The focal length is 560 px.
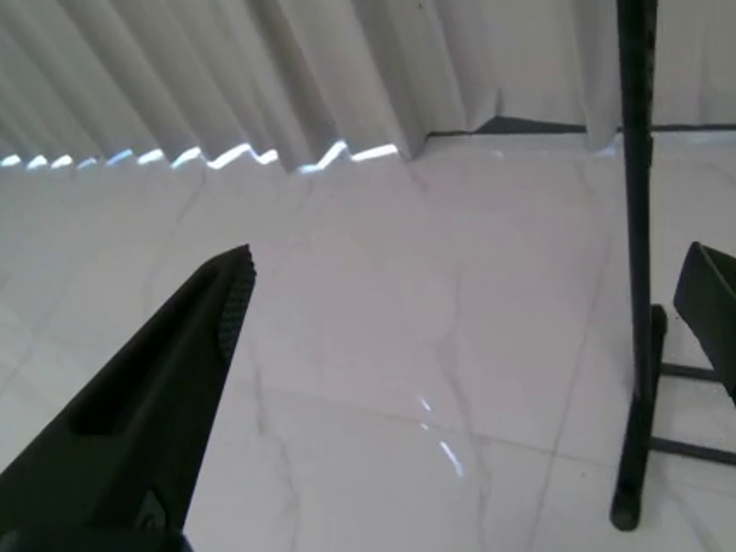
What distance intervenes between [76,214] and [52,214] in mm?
125

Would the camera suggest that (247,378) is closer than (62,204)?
Yes

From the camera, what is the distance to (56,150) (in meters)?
2.338

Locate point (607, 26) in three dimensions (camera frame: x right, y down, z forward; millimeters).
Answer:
(524, -546, 1177)

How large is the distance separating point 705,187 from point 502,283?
19.60 inches

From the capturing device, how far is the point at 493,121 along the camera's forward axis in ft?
4.999

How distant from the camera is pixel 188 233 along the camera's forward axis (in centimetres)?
169.1

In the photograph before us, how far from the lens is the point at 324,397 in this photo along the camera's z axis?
1116 mm

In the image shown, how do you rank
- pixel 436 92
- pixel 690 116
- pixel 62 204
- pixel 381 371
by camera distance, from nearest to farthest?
pixel 381 371
pixel 690 116
pixel 436 92
pixel 62 204

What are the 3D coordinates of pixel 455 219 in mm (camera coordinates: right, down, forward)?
(216, -135, 1349)

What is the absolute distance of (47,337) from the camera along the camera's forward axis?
1.562m

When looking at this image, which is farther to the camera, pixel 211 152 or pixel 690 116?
pixel 211 152

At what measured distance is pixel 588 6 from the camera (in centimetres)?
118.1

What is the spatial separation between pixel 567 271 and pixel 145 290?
109.6 centimetres

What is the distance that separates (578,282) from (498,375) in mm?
263

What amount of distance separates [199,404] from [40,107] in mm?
2386

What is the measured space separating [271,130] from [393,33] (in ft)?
1.510

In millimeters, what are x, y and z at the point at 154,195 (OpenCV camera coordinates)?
(-696, -263, 1913)

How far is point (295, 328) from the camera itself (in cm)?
127.8

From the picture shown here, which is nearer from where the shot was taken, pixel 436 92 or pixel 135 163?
pixel 436 92

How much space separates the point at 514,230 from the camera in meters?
1.260

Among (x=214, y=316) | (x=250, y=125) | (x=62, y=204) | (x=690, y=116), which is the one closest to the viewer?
(x=214, y=316)

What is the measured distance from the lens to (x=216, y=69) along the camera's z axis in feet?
5.472
